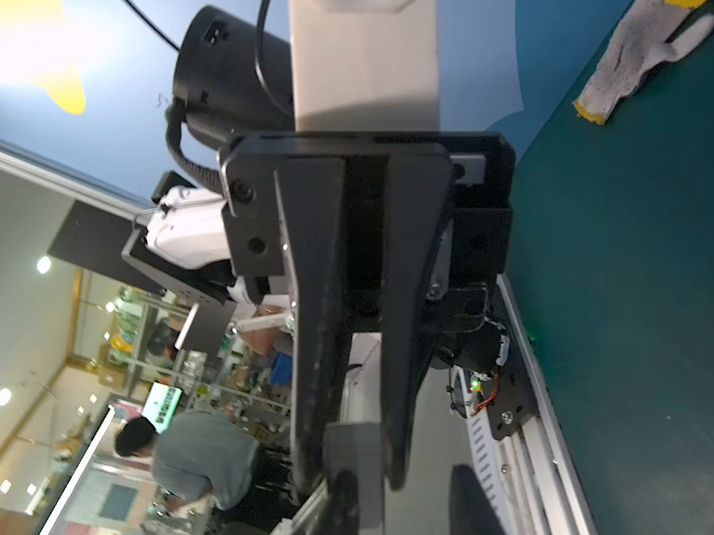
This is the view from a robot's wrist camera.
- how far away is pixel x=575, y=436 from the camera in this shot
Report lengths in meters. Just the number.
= 0.375
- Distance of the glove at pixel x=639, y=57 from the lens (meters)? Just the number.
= 0.441
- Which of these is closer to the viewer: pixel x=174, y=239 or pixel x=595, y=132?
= pixel x=174, y=239
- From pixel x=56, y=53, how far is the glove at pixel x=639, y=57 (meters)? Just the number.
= 0.839
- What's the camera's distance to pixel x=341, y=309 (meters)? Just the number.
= 0.118
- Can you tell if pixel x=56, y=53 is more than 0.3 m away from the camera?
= Yes.
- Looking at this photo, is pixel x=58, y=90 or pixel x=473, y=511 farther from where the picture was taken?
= pixel x=58, y=90
